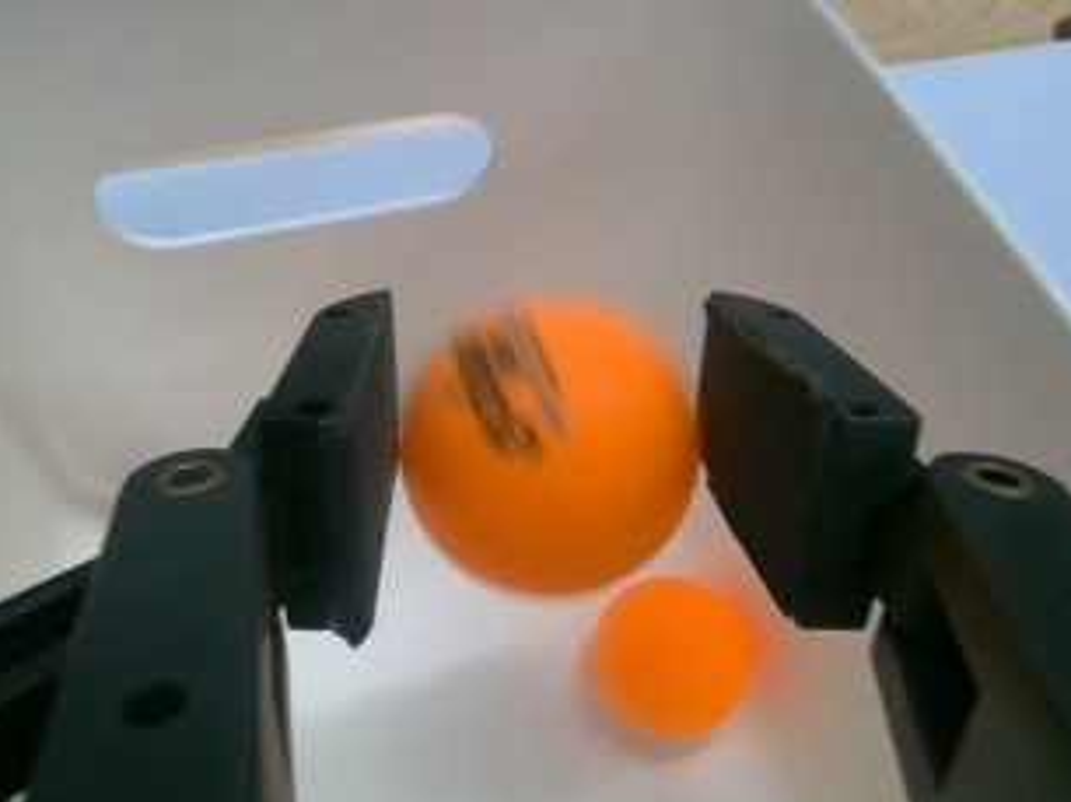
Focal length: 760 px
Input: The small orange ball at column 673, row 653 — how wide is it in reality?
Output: 1.6 inches
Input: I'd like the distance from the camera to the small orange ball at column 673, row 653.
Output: 7.6 inches
